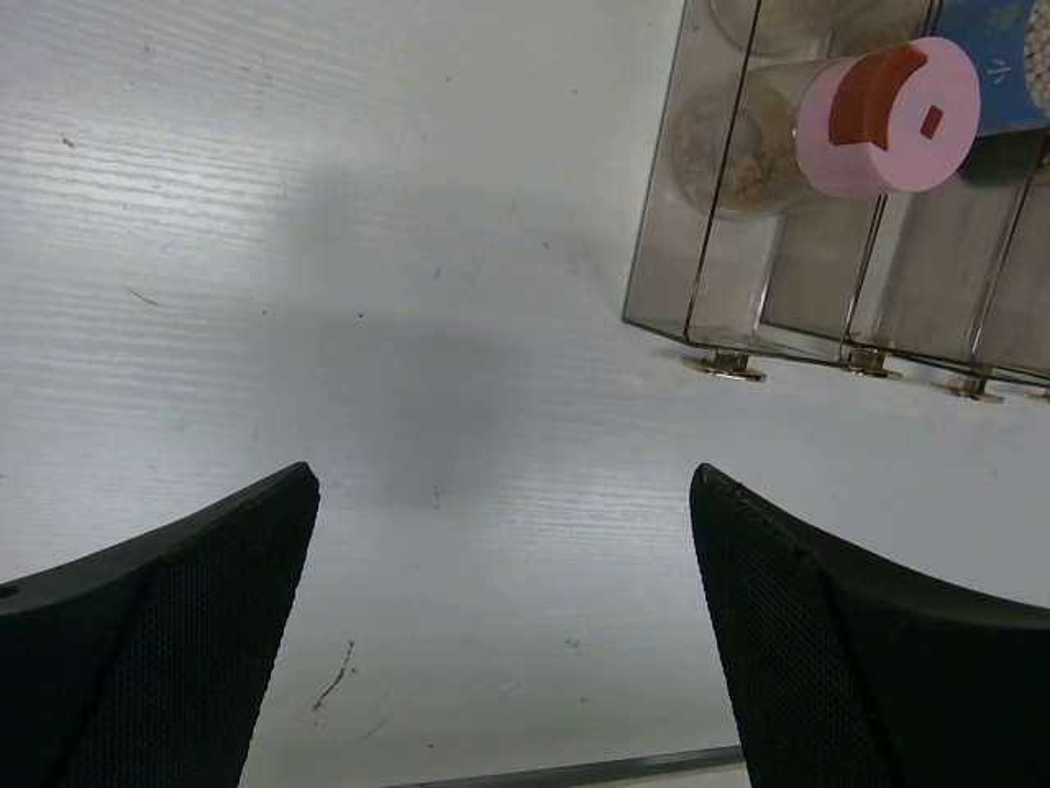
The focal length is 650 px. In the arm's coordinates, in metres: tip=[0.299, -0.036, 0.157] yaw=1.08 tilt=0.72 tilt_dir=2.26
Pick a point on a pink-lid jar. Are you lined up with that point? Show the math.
Pink-lid jar: at (873, 123)
Spot straight below the gripper: (405, 366)
Error right in the image ≈ 0.134 m
Error up in the image ≈ 0.091 m
Image right, in the arm's axes = (cos(yaw), sin(yaw)) = (cos(1.08), sin(1.08)) = (0.471, 0.882)
Image up, in the arm's axes = (-sin(yaw), cos(yaw)) = (-0.882, 0.471)
Move = error right · image right + error up · image up = 0.134 · (0.471, 0.882) + 0.091 · (-0.882, 0.471) = (-0.017, 0.161) m
Target = tip + move = (0.299, -0.036) + (-0.017, 0.161) = (0.282, 0.125) m
Distance to move = √((-0.017)² + 0.161²) = 0.162 m
Lined up (within 0.02 m)? 0.162 ≥ 0.02, so no
